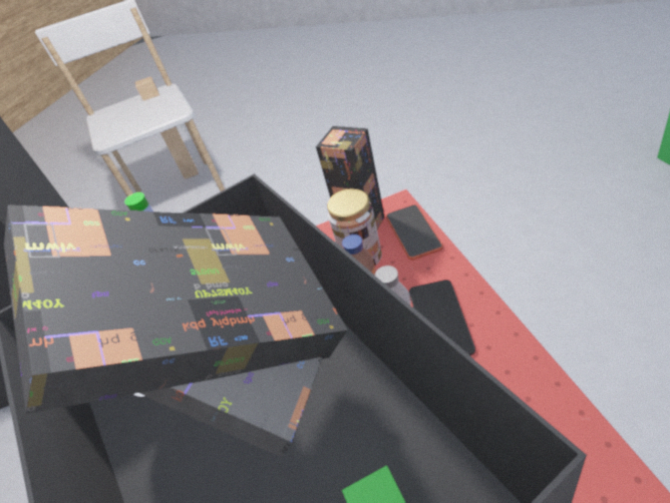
Between the jar at (354, 220) and the spot at (345, 283), which is at greater depth?
My answer is the jar at (354, 220).

Quick one: depth of the box at (350, 165)?
I'd estimate 84.3 cm.

The spot at (262, 165) — depth?
Somewhere near 265.5 cm.

The spot at (377, 401) further away than the spot at (246, 423)? Reply YES or NO.
YES

What's the spatial distance between the spot at (62, 272) and the phone at (443, 311)?
Around 53.1 cm, point to point.

When you look at this photo, can you tell me which of the two, the spot at (620, 126) or the phone at (443, 311), is positioned farther away from the camera that took it?
The spot at (620, 126) is further.

